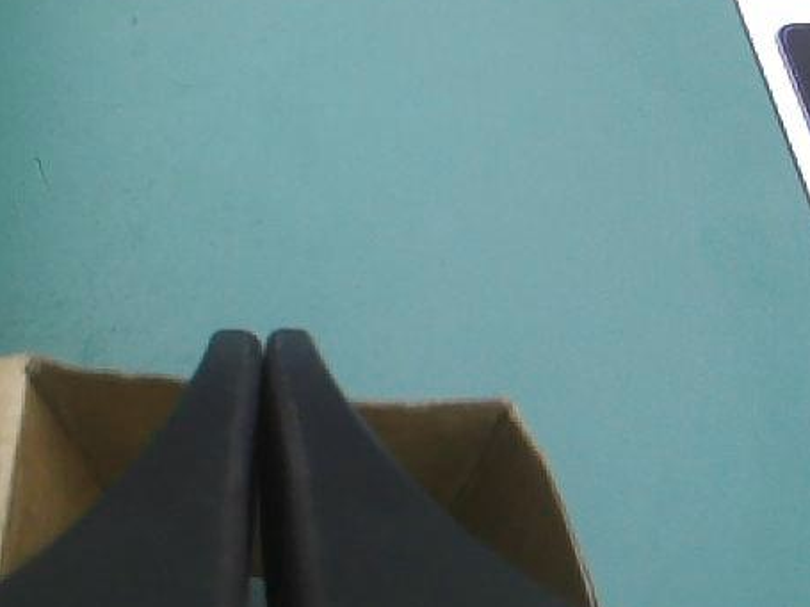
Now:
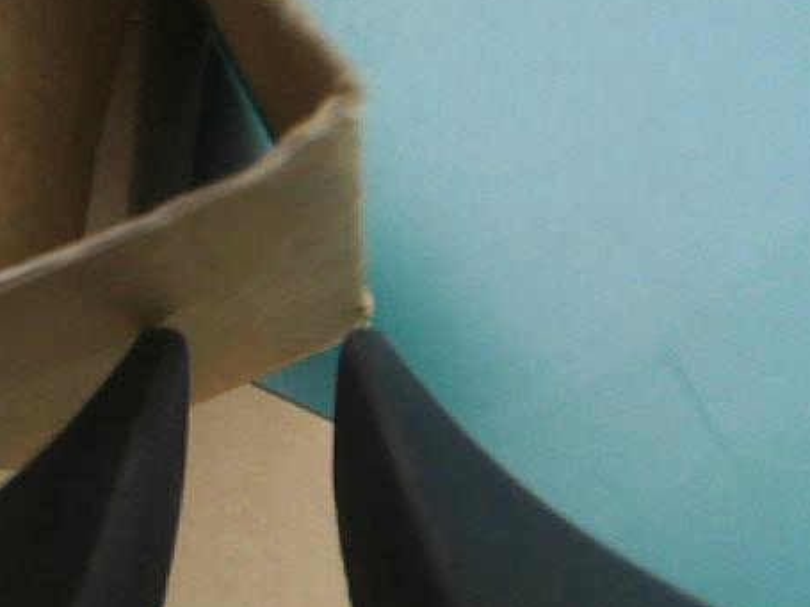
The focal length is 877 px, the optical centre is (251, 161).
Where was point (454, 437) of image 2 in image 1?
on the gripper
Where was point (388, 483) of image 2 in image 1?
on the gripper
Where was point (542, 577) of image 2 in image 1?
on the gripper
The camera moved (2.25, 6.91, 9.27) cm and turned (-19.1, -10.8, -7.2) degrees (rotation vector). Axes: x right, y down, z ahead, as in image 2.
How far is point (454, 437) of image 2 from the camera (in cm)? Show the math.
Match in image 1: it moves with the camera, so can't triangulate
Depth by eye ≈ 9.1 cm
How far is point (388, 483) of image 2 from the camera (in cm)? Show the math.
Match in image 1: it moves with the camera, so can't triangulate
Depth by eye ≈ 8.6 cm
